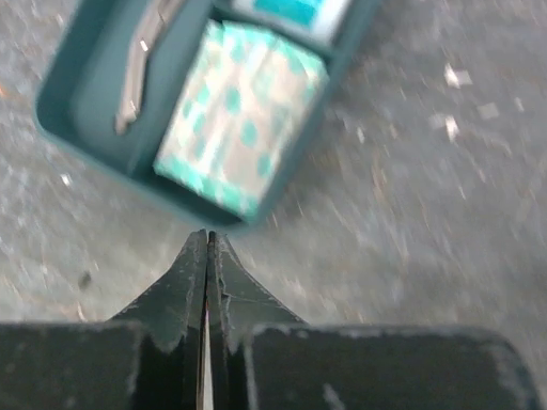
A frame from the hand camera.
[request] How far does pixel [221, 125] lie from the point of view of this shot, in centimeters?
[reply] It's about 24.1 cm away.
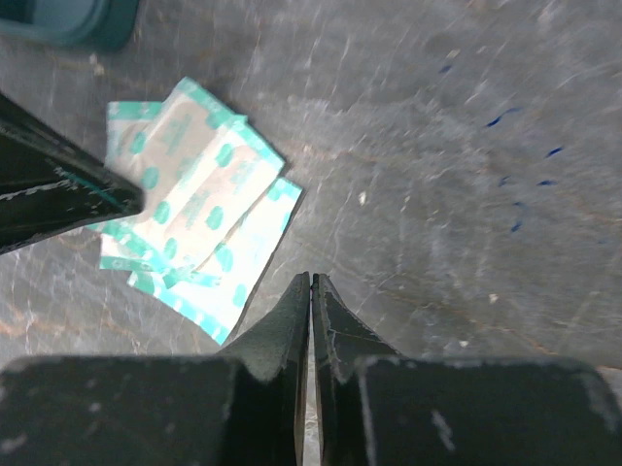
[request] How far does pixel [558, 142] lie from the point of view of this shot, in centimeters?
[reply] It's about 17.4 cm away.
